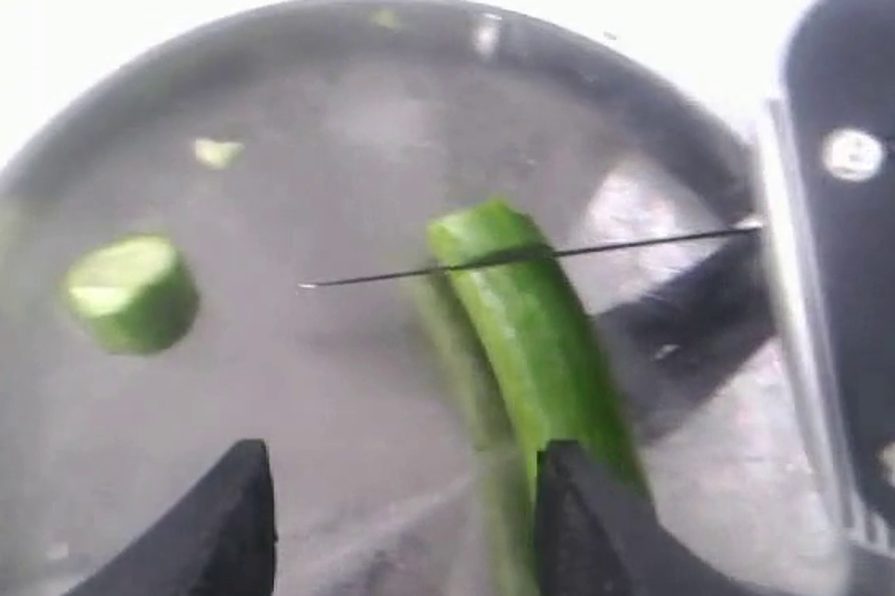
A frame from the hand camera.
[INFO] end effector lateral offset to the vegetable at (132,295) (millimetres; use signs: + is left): 62
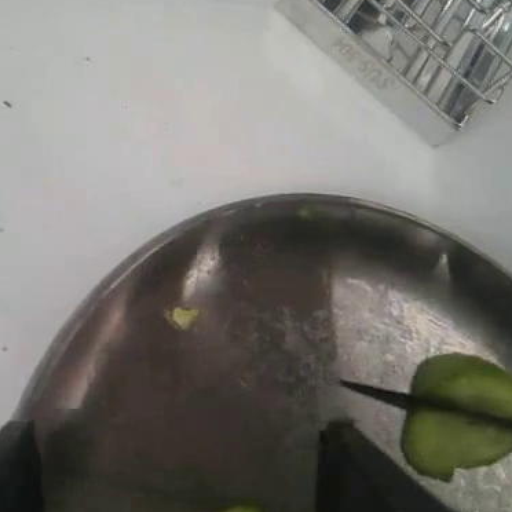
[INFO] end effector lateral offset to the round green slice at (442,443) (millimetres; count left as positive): -87
